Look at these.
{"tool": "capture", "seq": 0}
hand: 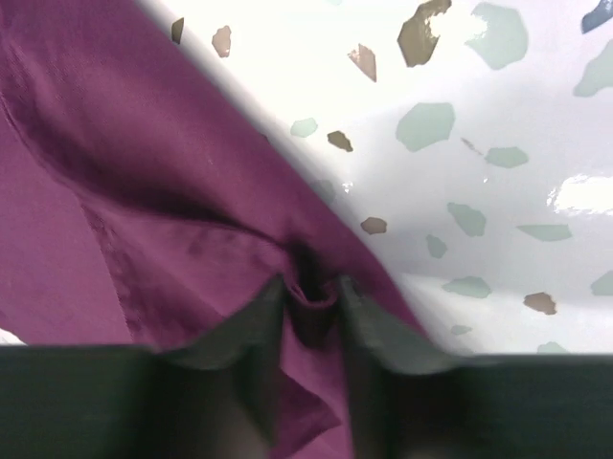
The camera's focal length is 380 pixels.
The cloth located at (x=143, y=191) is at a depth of 15.5 centimetres.
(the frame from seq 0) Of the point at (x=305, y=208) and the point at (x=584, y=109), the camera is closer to the point at (x=584, y=109).
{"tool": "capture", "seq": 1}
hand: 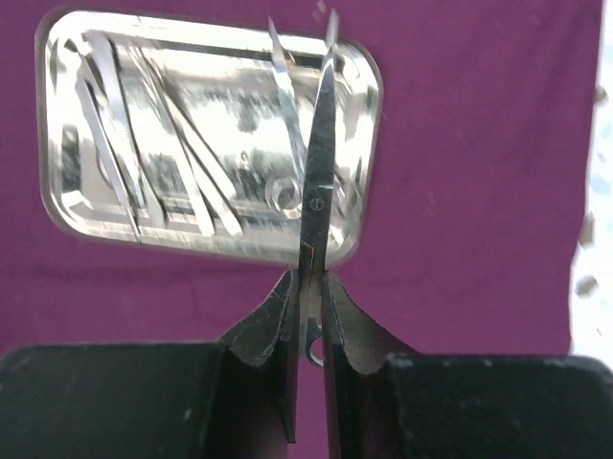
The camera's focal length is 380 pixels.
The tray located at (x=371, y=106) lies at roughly 27.1 centimetres from the camera.
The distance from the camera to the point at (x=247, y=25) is 26.3 centimetres.
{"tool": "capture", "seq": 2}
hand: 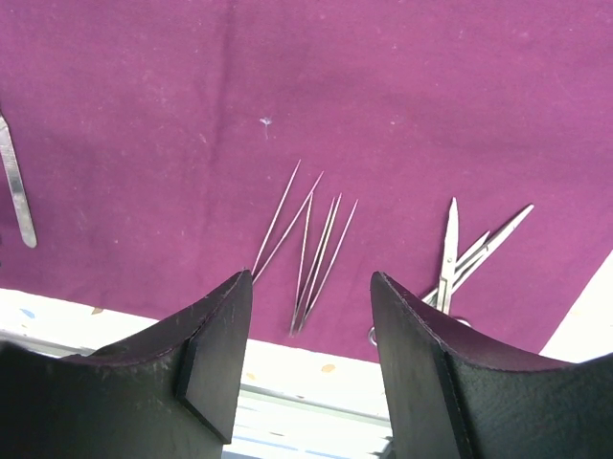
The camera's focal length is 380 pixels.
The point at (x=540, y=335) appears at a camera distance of 32.3 centimetres.
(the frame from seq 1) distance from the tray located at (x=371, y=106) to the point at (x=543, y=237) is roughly 16.7 centimetres
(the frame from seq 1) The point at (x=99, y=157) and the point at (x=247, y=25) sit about 15.0 centimetres from each other.
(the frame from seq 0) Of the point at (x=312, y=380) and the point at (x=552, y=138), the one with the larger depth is the point at (x=312, y=380).
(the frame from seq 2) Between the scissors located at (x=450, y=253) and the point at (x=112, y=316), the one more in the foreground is the scissors located at (x=450, y=253).
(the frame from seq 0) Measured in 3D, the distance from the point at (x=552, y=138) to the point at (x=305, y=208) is 8.1 centimetres.
